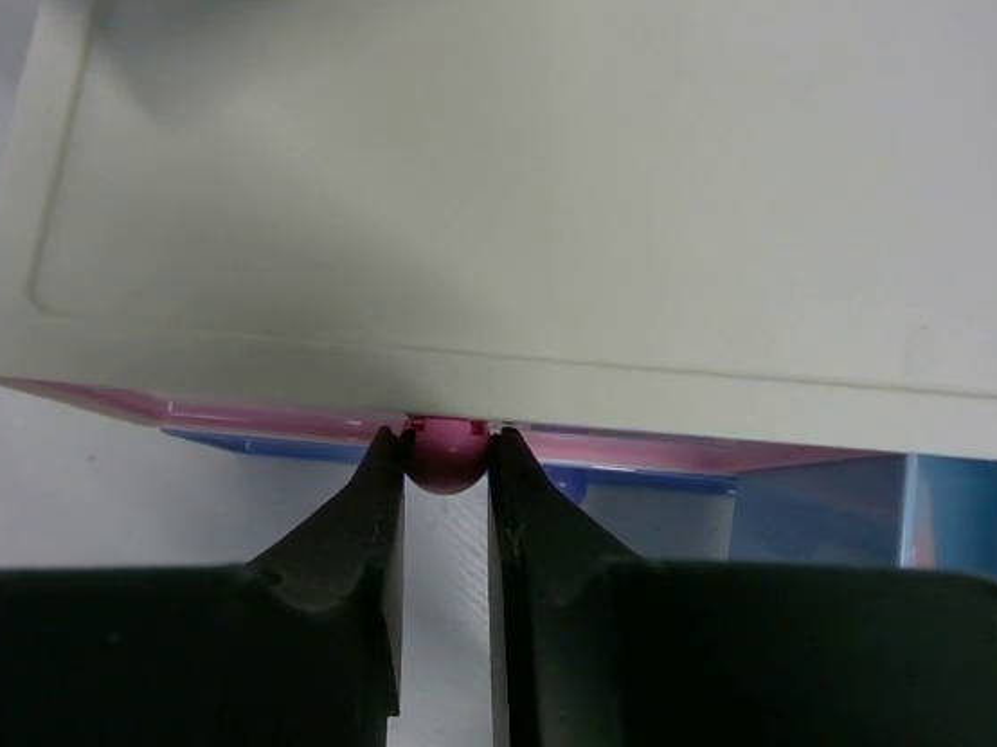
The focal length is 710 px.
**Question:** Figure out the distance from the fingertips to the pink knob. [inches] Answer in a sentence.
**Answer:** The Euclidean distance from the gripper fingertips to the pink knob is 0.8 inches.

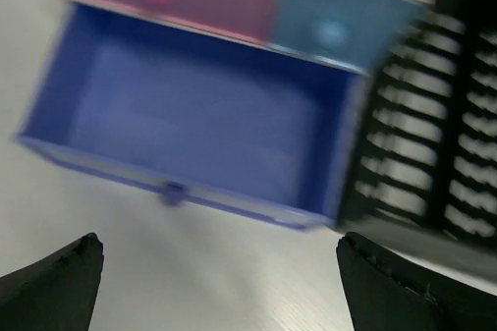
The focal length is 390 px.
**Question:** Figure out the distance from the fingertips to the blue drawer located at (200, 129). [inches] Answer in a sentence.
**Answer:** The Euclidean distance from the gripper fingertips to the blue drawer located at (200, 129) is 8.2 inches.

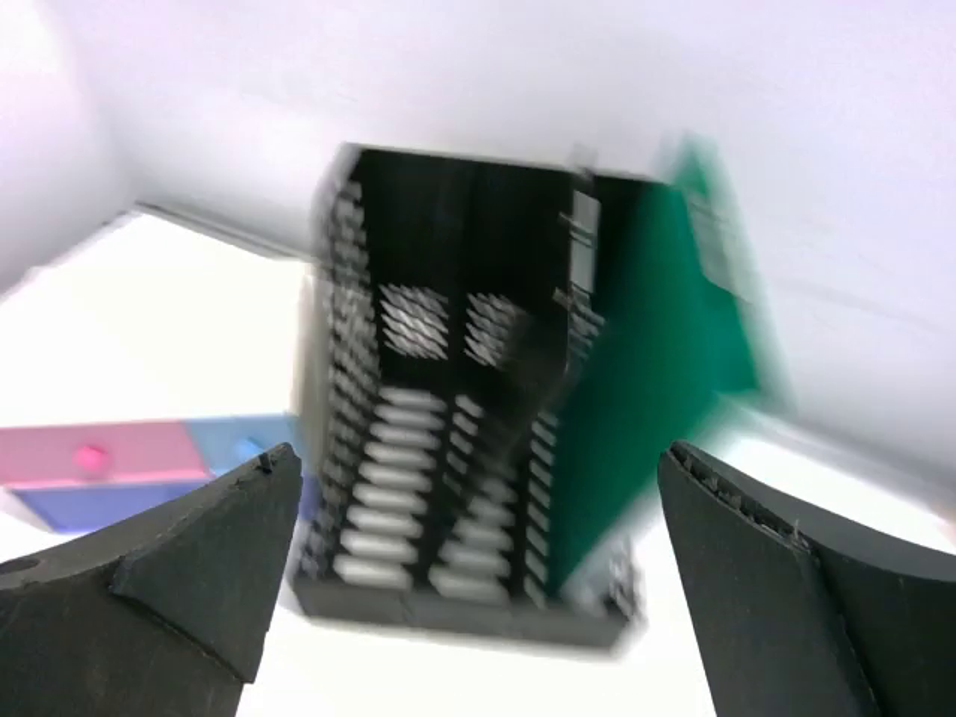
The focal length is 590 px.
**Question:** Figure out the distance from the fingertips to the rack located at (450, 450). [inches] Answer in a sentence.
**Answer:** The Euclidean distance from the gripper fingertips to the rack located at (450, 450) is 16.5 inches.

